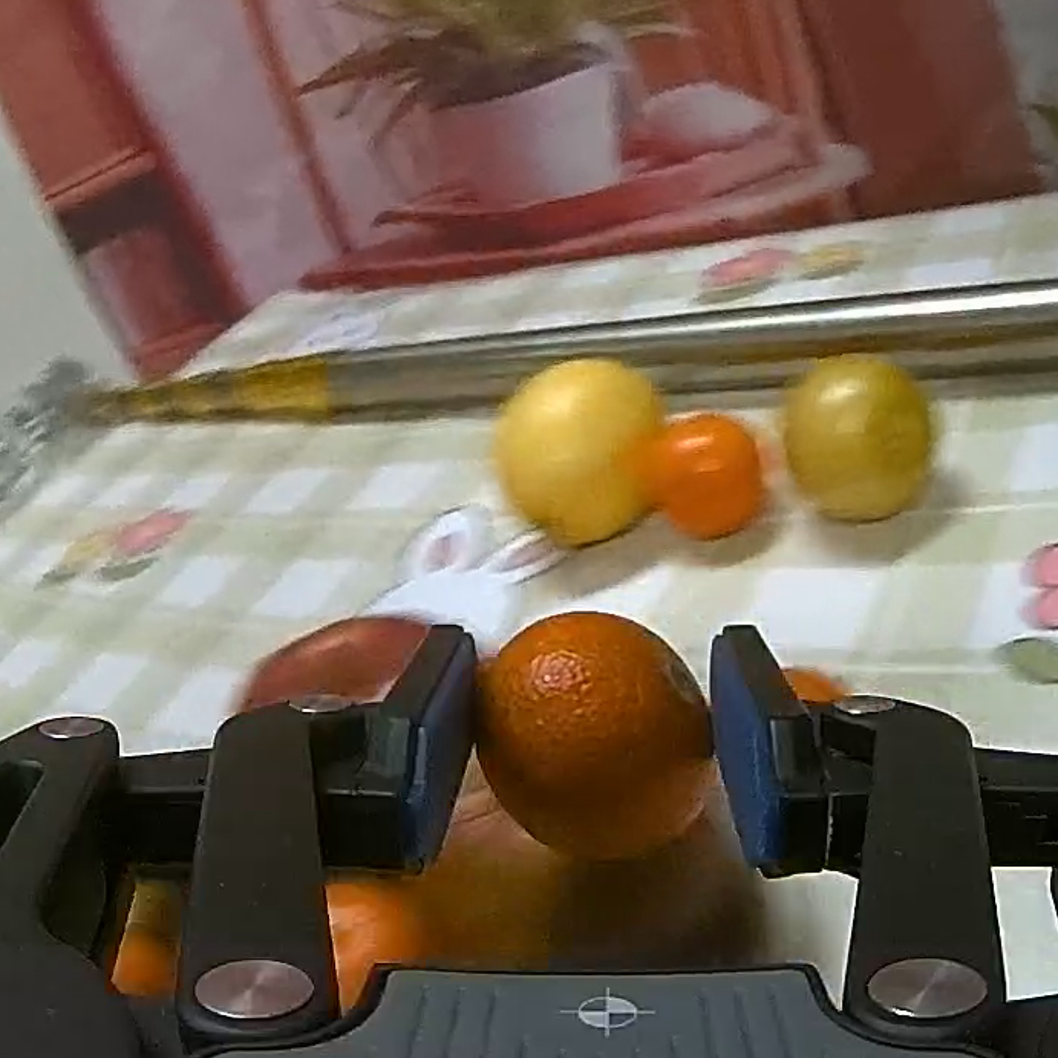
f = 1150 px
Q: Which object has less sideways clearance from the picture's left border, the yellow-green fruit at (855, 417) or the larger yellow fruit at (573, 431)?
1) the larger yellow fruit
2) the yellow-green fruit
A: 1) the larger yellow fruit
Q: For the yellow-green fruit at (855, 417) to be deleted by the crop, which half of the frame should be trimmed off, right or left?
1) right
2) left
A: 1) right
